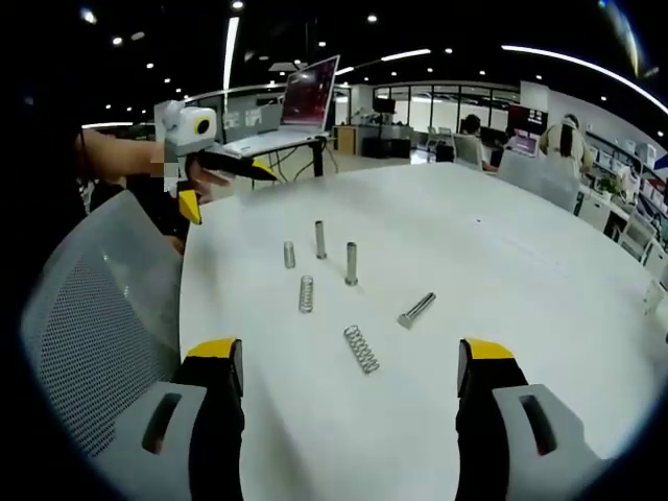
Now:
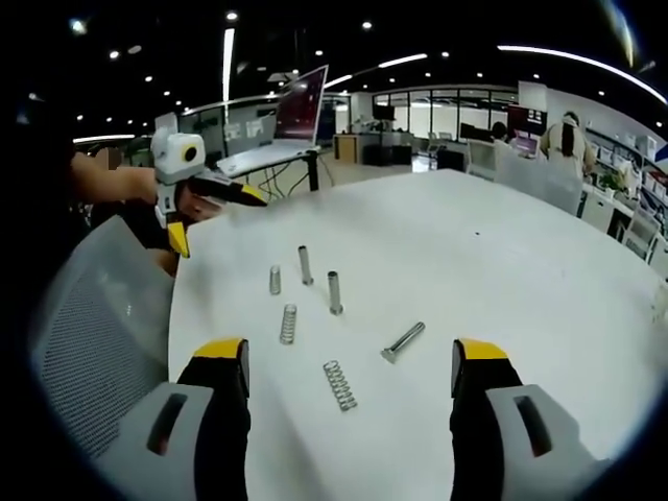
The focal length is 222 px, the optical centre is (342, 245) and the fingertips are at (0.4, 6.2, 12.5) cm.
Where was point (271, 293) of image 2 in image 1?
[286, 267]
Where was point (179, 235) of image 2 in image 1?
[191, 202]
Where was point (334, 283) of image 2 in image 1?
[352, 253]
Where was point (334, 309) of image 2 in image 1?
[349, 280]
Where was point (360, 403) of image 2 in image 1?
[381, 365]
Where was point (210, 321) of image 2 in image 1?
[223, 296]
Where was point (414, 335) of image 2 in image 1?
[427, 304]
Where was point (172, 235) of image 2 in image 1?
[184, 202]
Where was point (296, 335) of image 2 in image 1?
[314, 304]
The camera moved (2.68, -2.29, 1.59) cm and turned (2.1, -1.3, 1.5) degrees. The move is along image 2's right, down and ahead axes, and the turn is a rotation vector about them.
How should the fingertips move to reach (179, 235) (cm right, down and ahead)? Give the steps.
Same point in image 1: (191, 202)
Lens distortion: too large to triangulate
Estimated depth ~ 21.6 cm
Right of the camera ~ -19.9 cm
Down from the camera ~ -1.2 cm
From the fingertips = (right, down, depth) - fingertips = (-19.9, -1.2, 21.6) - (0.4, 6.2, 12.5) = (-20.3, -7.4, 9.1) cm
Between the fingers? no
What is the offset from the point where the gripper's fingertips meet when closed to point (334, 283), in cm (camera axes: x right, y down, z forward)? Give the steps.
Same point in image 1: (352, 253)
Lens distortion: small
Without the rotation = (352, 253) rotated by (-2.1, 1.3, -1.5) degrees = (357, 261)
Shift in x = 357 - 334 = 23 px
Pixels from centre = 357 - 342 = 15 px
Depth = (focal length * move right - pixels from centre * move ahead) / shift = (222 * 2.68 - 15 * 1.59) / 23 = (594.96 - 23.85) / 23 = 571.11 / 23 = 24.8 cm
Right of the camera = (x - centre x) * depth / focal length = (334 - 342) * 24.8 / 222 = -0.9 cm
Down from the camera = (y - centre y) * depth / focal length = (283 - 245) * 24.8 / 222 = 4.2 cm
From the fingertips = (right, down, depth) - fingertips = (-0.9, 4.2, 24.8) - (0.4, 6.2, 12.5) = (-1.3, -2.0, 12.3) cm
Between the fingers? no
